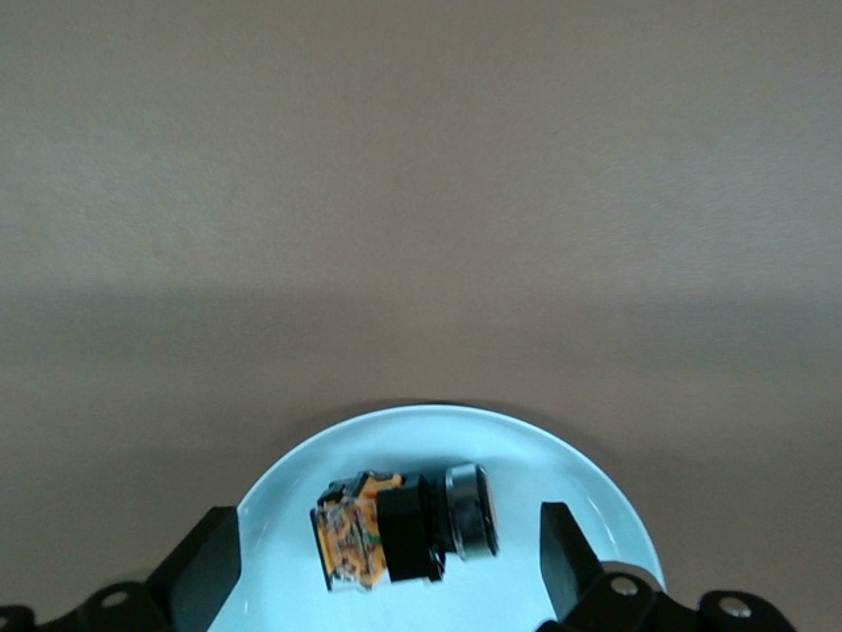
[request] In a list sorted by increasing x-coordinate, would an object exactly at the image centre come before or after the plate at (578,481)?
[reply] before
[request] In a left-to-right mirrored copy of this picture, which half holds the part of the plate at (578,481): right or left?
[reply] left
